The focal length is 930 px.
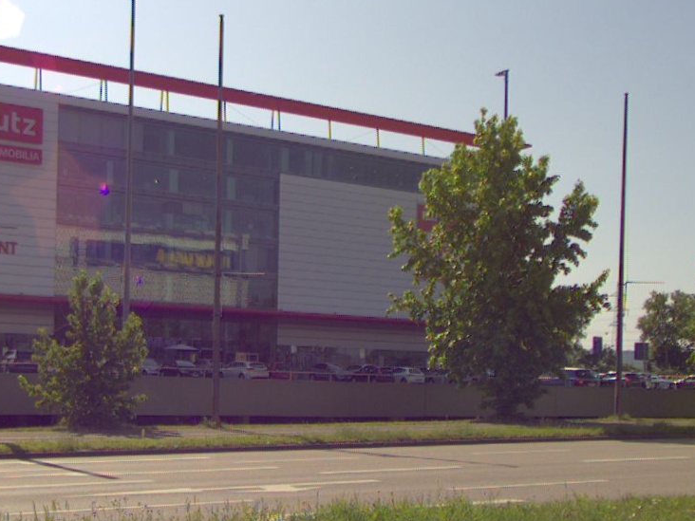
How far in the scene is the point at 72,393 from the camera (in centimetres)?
2486

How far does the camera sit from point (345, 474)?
1374cm

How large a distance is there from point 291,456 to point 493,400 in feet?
57.8

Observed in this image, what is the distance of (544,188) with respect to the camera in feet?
108

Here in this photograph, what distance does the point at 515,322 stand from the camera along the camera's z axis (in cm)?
3333

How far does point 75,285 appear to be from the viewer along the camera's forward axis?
25.3 m

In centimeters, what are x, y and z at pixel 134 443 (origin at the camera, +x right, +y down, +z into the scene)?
(-447, 370, 1909)

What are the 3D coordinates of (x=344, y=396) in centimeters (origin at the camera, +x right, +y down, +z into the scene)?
(-18, 495, 3572)

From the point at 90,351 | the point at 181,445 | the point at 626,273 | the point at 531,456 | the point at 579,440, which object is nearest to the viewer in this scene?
the point at 531,456

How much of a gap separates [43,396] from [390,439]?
31.5 ft

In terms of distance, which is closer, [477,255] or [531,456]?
[531,456]

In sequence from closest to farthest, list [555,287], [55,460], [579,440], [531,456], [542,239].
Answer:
[55,460] → [531,456] → [579,440] → [555,287] → [542,239]

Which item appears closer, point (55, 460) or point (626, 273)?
point (55, 460)

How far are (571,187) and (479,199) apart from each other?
125 inches

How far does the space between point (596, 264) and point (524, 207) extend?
328 centimetres

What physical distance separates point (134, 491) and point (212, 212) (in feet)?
52.9

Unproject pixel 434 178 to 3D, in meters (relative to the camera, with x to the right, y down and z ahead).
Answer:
(2.80, -2.59, 33.44)

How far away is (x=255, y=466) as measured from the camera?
597 inches

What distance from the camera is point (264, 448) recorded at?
1930cm

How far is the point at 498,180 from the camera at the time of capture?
1361 inches

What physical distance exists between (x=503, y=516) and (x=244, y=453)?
34.6 ft

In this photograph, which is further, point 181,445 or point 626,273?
point 626,273

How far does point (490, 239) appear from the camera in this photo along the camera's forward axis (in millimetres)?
32157
